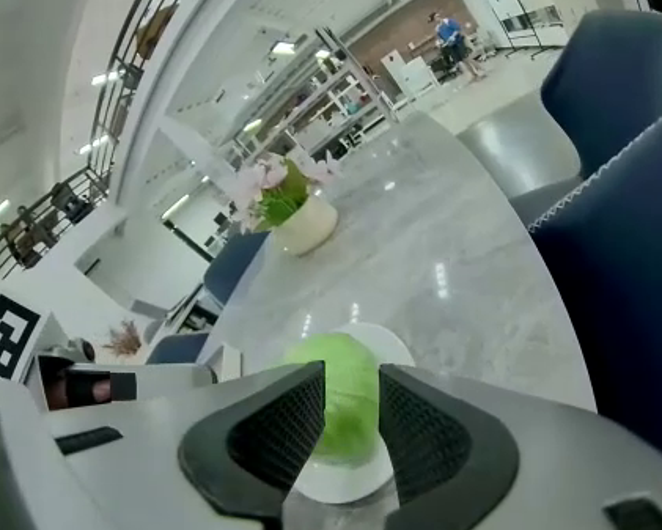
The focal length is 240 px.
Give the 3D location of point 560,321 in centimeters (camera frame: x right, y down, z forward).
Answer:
(13.7, 3.7, 10.6)

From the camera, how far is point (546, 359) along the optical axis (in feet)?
0.34

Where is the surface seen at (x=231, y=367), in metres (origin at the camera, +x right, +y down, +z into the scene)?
(-0.150, 0.154, 0.337)

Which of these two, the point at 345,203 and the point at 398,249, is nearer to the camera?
the point at 398,249

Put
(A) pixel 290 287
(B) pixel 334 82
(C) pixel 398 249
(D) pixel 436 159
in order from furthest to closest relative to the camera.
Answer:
(B) pixel 334 82, (A) pixel 290 287, (D) pixel 436 159, (C) pixel 398 249

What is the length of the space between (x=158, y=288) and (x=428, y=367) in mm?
6030

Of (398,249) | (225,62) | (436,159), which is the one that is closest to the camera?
(398,249)

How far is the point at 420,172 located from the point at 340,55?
219.6cm

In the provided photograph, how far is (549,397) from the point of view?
0.295ft

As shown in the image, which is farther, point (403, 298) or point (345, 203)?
point (345, 203)

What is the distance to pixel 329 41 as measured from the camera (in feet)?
5.33

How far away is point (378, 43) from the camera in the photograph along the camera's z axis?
454.2cm

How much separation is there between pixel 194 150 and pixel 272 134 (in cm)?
113.3

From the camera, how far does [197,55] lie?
183.7cm

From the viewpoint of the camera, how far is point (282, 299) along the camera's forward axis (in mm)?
399

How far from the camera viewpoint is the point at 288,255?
1.732 feet

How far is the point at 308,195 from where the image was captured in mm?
421

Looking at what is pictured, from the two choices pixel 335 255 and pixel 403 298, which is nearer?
pixel 403 298

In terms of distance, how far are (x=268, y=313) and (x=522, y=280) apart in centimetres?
36.6

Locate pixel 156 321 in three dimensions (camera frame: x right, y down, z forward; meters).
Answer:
(-1.053, 0.347, 1.269)

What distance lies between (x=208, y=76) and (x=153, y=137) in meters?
1.15

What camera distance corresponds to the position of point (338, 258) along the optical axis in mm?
355

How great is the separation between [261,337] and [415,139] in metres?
0.51
